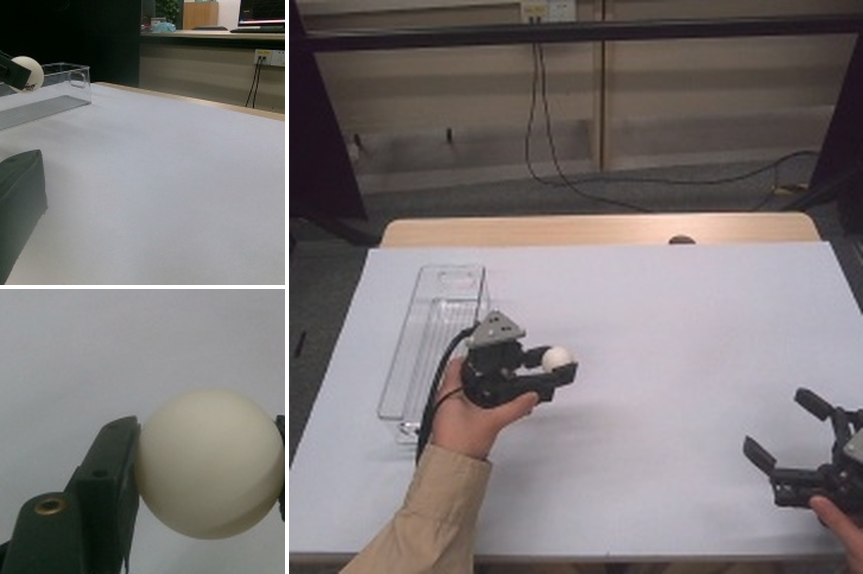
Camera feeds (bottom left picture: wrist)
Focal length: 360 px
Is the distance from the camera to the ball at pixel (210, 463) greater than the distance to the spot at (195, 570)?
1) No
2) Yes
1
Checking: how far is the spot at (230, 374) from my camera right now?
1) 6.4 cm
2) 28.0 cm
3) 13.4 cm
2
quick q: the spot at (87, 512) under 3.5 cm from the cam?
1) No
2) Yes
1
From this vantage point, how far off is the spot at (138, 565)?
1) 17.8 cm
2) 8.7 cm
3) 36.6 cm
1
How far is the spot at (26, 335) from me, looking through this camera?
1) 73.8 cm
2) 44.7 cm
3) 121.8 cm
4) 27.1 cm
4
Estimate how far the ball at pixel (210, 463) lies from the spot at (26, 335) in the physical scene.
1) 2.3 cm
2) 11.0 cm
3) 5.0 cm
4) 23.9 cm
4
